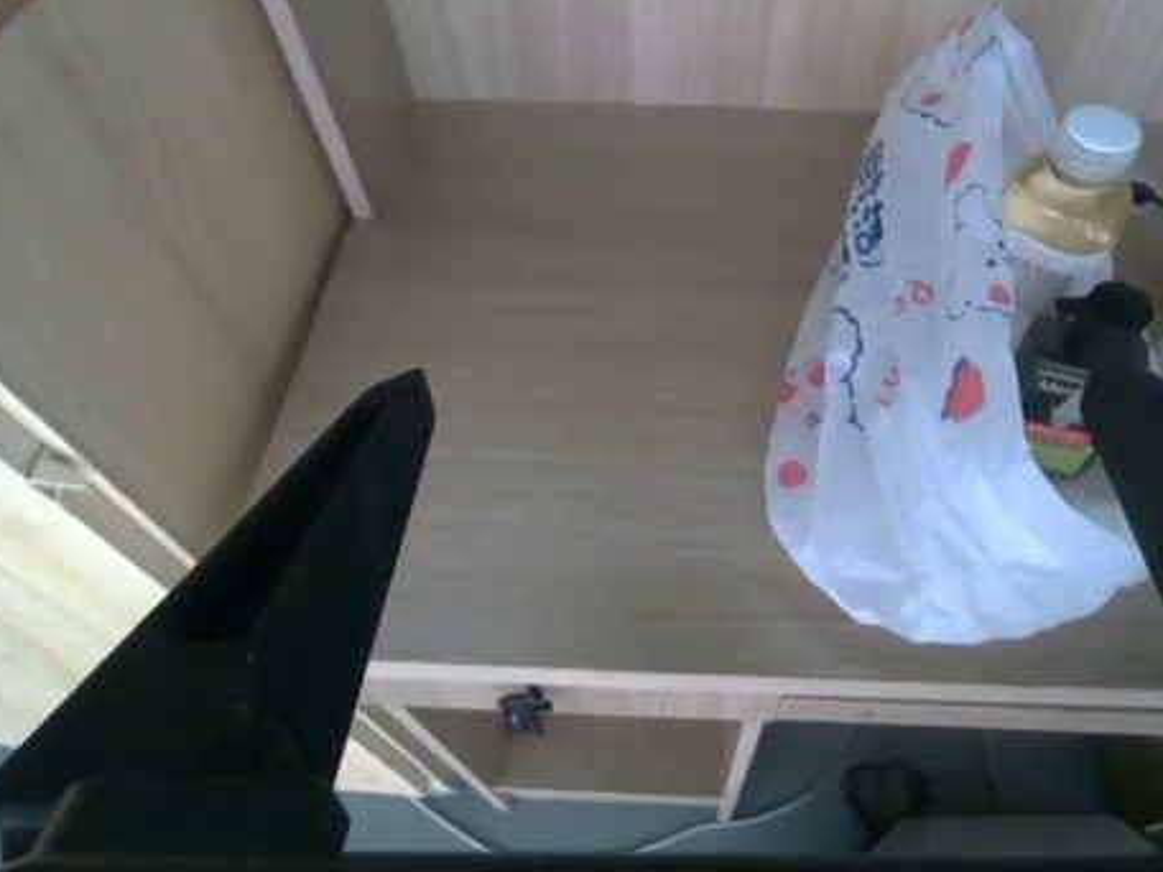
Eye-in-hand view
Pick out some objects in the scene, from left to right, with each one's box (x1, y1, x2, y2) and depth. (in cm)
small black clamp: [497, 686, 553, 739], 48.0 cm
white plastic bag: [765, 5, 1145, 643], 40.4 cm
plastic bottle: [1002, 105, 1143, 344], 42.4 cm

